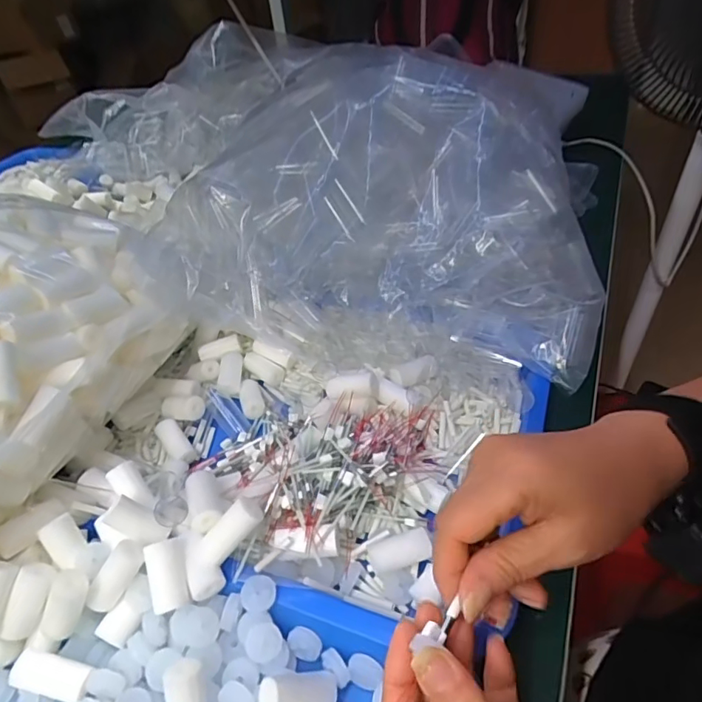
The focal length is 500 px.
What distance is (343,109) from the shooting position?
18.26 inches

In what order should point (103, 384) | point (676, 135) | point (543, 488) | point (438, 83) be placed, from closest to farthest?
point (543, 488) → point (103, 384) → point (438, 83) → point (676, 135)

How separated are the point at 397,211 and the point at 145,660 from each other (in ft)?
1.271

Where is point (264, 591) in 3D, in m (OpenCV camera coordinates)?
(-0.052, 0.145, 0.298)

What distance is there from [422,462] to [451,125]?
311 mm

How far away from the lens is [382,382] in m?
0.425

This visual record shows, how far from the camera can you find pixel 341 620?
0.288 meters

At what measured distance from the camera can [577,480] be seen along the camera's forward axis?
0.231 m

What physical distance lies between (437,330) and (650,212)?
2.010 ft

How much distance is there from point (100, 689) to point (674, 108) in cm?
81.2

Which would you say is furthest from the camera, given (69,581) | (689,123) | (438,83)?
(689,123)

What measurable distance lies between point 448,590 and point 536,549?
0.045m

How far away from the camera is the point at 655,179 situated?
78.0 centimetres

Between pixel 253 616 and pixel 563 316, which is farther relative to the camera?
pixel 563 316

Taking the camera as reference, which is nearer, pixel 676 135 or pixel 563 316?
pixel 563 316

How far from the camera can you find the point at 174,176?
31.51 inches

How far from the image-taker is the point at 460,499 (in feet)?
0.777

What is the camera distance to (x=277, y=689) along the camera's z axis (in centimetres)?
25.7

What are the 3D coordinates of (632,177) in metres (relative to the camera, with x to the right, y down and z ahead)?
(0.432, -0.266, 0.759)

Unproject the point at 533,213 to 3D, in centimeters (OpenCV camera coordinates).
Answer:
(16.6, -12.5, 45.1)

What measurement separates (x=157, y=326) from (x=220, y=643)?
0.820 feet

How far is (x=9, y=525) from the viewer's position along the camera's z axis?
0.318 meters

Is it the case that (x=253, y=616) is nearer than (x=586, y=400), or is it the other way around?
(x=253, y=616)
